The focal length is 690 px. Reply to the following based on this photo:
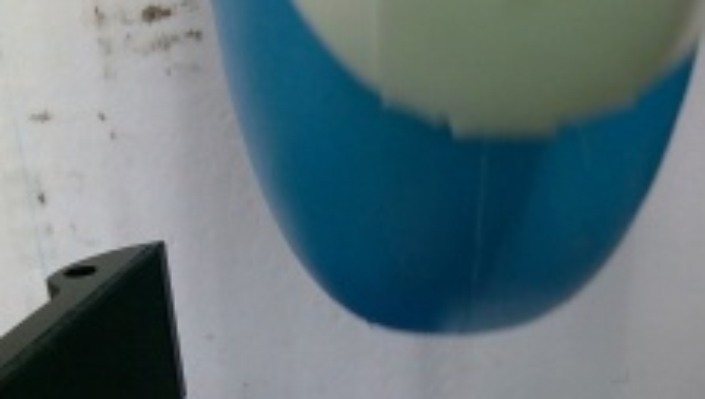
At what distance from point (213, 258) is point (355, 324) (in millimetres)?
64

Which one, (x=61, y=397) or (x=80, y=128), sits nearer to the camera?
(x=61, y=397)

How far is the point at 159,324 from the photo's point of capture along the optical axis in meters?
0.097

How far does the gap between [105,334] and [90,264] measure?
0.042 feet

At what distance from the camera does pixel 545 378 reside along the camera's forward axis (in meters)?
0.282

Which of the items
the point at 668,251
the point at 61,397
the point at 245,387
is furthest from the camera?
the point at 245,387

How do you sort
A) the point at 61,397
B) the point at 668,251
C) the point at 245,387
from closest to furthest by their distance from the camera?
the point at 61,397 < the point at 668,251 < the point at 245,387

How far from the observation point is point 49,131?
0.940 feet

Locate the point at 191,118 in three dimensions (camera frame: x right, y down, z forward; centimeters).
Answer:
(-6.1, -3.1, 28.0)

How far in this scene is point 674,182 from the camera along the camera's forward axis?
0.864ft

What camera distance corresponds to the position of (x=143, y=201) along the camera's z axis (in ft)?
0.942

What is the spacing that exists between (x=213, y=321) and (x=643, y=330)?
0.181 meters

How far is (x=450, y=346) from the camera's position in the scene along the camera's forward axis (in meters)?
0.284

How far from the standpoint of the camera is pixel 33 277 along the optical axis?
0.974ft

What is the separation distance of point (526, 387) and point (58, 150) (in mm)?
213

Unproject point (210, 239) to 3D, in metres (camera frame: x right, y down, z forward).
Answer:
(-0.056, 0.016, 0.287)

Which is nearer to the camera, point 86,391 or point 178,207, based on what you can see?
point 86,391

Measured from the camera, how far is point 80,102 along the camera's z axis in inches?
11.17

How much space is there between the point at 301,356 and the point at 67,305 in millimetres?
217

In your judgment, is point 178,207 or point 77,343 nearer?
point 77,343

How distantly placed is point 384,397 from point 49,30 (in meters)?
0.195

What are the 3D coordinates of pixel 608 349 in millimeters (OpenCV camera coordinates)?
(109, 64, 277)

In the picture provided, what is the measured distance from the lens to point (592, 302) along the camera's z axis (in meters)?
0.274
